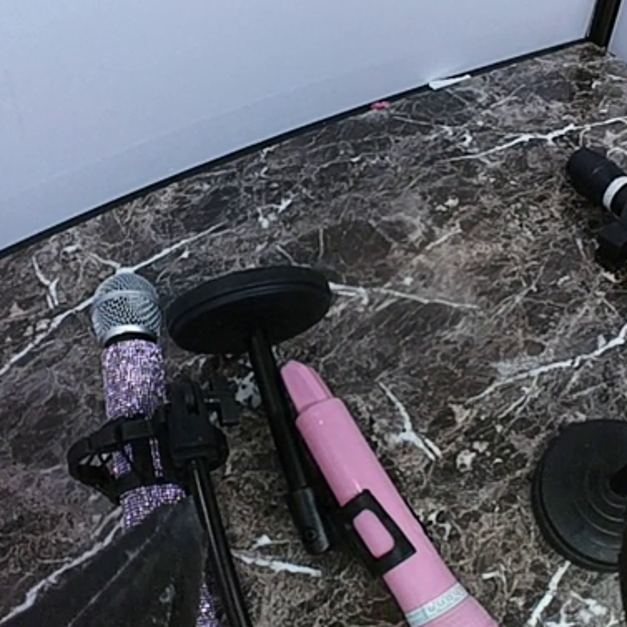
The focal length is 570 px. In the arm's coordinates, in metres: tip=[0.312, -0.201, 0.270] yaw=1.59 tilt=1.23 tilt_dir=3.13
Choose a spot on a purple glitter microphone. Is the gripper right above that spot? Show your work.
Purple glitter microphone: at (128, 361)
Going straight down, the gripper lands: below the picture
Error right in the picture ≈ -0.152 m
Error up in the picture ≈ 0.142 m
Picture right, in the arm's axes = (cos(yaw), sin(yaw)) = (cos(1.59), sin(1.59)) = (-0.019, 1.000)
Picture up, in the arm's axes = (-sin(yaw), cos(yaw)) = (-1.000, -0.019)
Move = error right · picture right + error up · picture up = -0.152 · (-0.019, 1.000) + 0.142 · (-1.000, -0.019) = (-0.139, -0.155) m
Target = tip + move = (0.312, -0.201) + (-0.139, -0.155) = (0.173, -0.356) m
Distance to move = √((-0.139)² + (-0.155)²) = 0.208 m
Lined up (within 0.02 m)? 0.208 ≥ 0.02, so no
